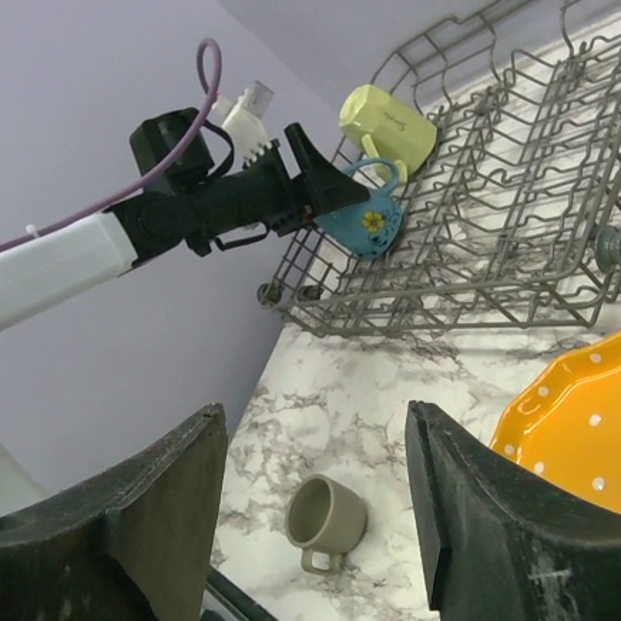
Prompt: If you cut the picture in two and binned the half with the part of the dish rack at (537, 217), which half, right or left, did you bin?
A. left
B. right
Response: B

Prompt: If you crop this photo from the top edge downward, is the blue mug at (366, 227) the last of the two to be cut away, compared with the yellow mug at (385, 127)?
A. no
B. yes
Response: B

